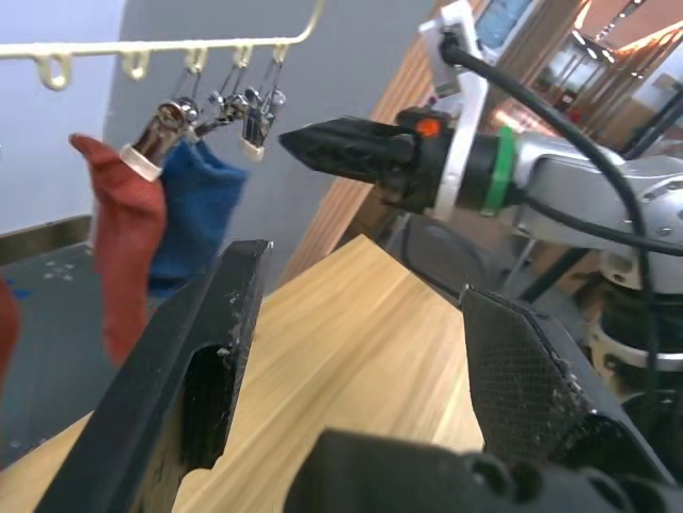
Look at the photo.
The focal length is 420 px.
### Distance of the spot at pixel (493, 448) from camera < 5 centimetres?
no

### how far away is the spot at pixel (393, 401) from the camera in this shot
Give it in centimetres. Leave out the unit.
41.6

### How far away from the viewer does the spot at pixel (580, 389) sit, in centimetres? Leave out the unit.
6.3

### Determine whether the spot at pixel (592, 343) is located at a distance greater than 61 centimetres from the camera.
no

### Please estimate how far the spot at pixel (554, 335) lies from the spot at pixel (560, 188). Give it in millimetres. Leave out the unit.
186

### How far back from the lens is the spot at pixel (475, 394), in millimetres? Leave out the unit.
88

